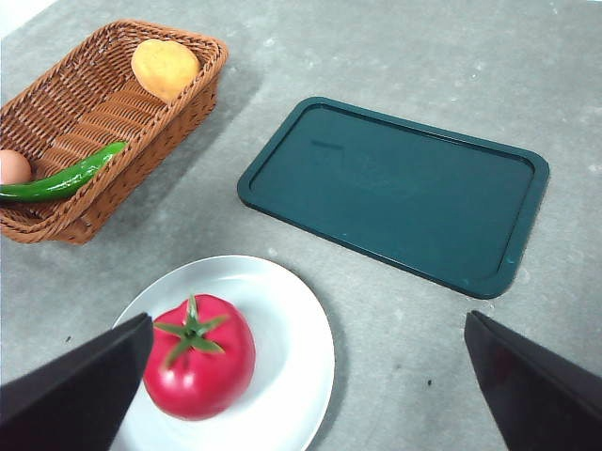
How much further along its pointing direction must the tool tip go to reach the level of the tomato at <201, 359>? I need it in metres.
Around 0.121 metres.
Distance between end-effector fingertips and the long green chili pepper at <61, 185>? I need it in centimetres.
Around 38.8 centimetres.
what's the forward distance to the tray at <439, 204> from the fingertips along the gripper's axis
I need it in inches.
Around 10.4 inches.
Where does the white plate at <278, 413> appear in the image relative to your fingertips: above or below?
Below.
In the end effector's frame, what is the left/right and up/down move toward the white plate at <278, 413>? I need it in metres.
0.022 metres to the left, 0.167 metres down.
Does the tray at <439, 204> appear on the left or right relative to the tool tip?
Right.
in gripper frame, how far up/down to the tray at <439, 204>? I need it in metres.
0.052 metres down.
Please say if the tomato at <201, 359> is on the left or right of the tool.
Left.
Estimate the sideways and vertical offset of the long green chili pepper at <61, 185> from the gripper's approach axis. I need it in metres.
0.242 metres to the left, 0.044 metres down.
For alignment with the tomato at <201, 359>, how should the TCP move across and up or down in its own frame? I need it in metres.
0.070 metres to the left, 0.109 metres down.
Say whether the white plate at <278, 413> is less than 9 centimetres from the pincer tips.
No.
